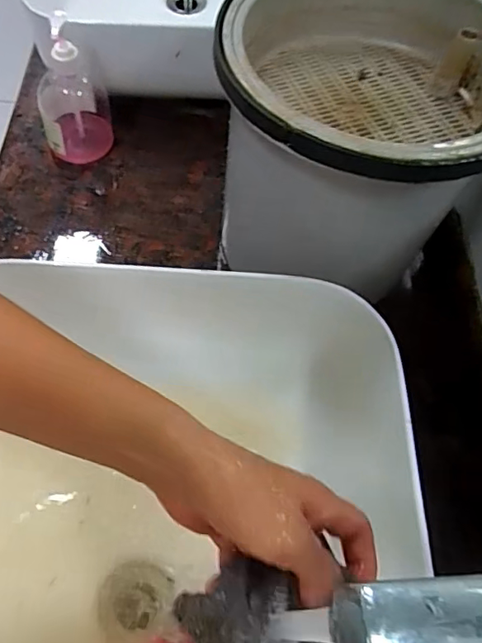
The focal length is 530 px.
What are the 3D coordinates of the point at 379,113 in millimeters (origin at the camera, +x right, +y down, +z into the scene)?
(123, -188, 494)

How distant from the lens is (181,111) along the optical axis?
2.476 feet

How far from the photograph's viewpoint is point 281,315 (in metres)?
0.456

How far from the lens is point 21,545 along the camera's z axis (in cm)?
41.4

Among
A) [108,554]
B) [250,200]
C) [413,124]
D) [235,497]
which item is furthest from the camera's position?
[250,200]

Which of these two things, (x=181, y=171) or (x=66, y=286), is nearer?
(x=66, y=286)

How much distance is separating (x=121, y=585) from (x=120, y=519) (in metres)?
0.050

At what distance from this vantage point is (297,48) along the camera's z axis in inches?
20.40

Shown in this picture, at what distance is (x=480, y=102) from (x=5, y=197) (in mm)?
525

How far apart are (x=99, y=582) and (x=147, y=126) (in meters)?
0.570

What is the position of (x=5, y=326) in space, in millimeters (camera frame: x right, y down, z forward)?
(-118, 3, 255)

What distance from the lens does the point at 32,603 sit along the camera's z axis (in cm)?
40.0

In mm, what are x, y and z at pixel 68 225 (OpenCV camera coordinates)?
(-208, -116, 621)

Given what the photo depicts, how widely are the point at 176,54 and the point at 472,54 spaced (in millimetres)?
330

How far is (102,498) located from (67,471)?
0.125 ft

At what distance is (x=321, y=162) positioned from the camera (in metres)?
0.379

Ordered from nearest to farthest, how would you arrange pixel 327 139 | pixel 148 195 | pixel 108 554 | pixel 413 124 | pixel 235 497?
pixel 235 497
pixel 327 139
pixel 108 554
pixel 413 124
pixel 148 195

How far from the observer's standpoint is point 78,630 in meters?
0.397

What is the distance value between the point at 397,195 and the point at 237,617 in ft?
1.230

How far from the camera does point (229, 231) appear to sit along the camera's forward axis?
0.600 meters

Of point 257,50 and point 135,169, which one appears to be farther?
point 135,169

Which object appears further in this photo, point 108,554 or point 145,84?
point 145,84

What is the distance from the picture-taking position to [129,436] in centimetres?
27.0
